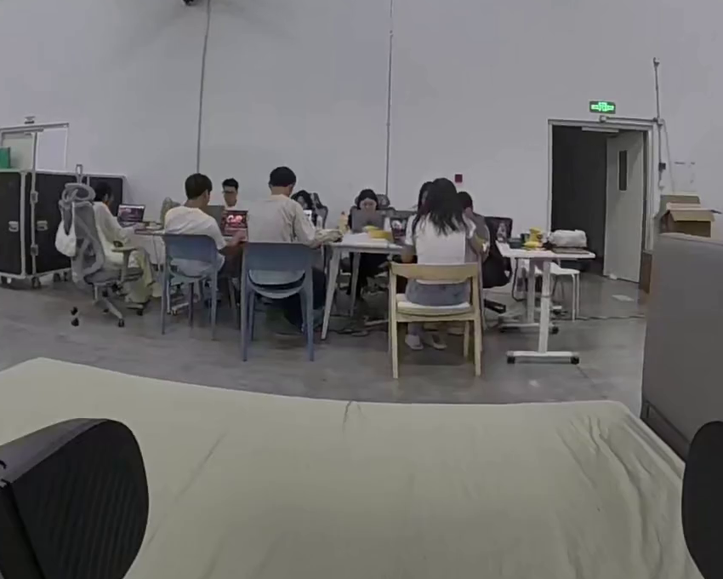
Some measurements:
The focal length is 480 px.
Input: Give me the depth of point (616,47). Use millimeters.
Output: About 5260 mm
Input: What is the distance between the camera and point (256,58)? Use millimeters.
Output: About 5871 mm
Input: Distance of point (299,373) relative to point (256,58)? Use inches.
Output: About 183.5 in
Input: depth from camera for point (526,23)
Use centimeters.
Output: About 536.1 cm
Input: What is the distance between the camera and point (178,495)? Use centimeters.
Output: About 90.6 cm
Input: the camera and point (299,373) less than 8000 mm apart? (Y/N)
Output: Y
